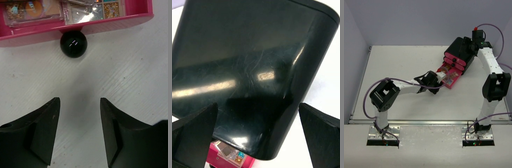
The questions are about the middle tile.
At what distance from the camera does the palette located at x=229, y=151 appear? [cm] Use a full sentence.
Looking through the camera, the palette located at x=229, y=151 is about 32.9 cm away.
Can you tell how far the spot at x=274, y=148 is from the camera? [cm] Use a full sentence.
The camera sees the spot at x=274, y=148 at a depth of 17.2 cm.
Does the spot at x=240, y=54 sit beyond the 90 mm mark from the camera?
Yep
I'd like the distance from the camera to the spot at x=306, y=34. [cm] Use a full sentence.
The distance from the camera to the spot at x=306, y=34 is 14.5 cm.
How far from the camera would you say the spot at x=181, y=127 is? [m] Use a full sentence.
The camera sees the spot at x=181, y=127 at a depth of 0.084 m.
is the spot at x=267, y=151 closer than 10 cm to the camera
Nope
